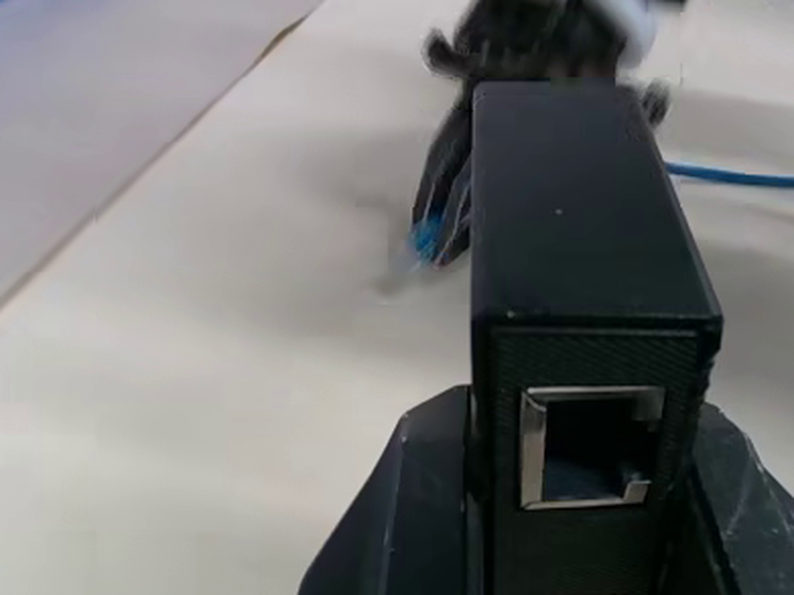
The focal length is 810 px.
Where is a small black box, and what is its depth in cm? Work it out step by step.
Position in the image: (596, 309)
Endpoints: (473, 391), (704, 387)
Size in pixels = sqrt((704 - 473)^2 + (391 - 387)^2) = 231 px
Actual size: about 1.9 cm
Depth = focal length * actual size / size in pixels = 810 * 1.9 / 231 = 6.7 cm
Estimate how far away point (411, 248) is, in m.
0.320
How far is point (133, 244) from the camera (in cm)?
30.7
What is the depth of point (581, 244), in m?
0.071
